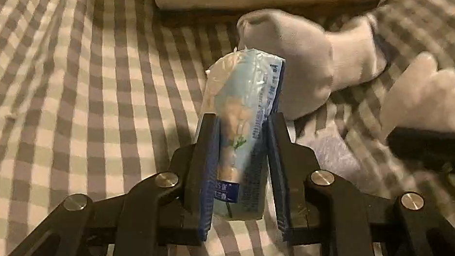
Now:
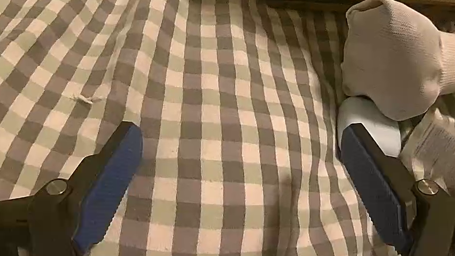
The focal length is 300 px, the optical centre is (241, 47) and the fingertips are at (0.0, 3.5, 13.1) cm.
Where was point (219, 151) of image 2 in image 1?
[118, 151]
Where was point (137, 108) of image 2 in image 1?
[52, 121]
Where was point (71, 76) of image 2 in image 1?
[2, 102]
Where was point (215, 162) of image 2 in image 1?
[116, 158]
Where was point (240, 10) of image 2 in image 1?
[135, 33]
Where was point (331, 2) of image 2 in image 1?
[222, 15]
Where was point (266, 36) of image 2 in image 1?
[159, 54]
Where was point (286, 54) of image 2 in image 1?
[178, 67]
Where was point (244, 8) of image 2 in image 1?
[140, 30]
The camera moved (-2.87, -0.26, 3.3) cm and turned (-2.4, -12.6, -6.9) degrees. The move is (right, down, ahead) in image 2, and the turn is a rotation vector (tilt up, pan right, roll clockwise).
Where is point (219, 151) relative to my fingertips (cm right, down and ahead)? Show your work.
Match in image 1: (118, 151)
Lens distortion: too large to triangulate
Depth by eye ≈ 12.3 cm
Right of the camera ≈ -1.0 cm
Down from the camera ≈ 4.5 cm
From the fingertips = (right, down, depth) − fingertips = (-1.0, 4.5, 12.3) − (0.0, 3.5, 13.1) = (-1.0, 1.0, -0.8) cm
Would closing now pinch that exact spot? yes
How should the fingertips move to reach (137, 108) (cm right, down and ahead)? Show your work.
Match in image 1: (52, 121)
Lens distortion: too large to triangulate
Depth by eye ≈ 11.7 cm
Right of the camera ≈ -4.3 cm
Down from the camera ≈ 2.5 cm
From the fingertips = (right, down, depth) − fingertips = (-4.3, 2.5, 11.7) − (0.0, 3.5, 13.1) = (-4.3, -1.0, -1.4) cm
Would closing now pinch that exact spot? maybe
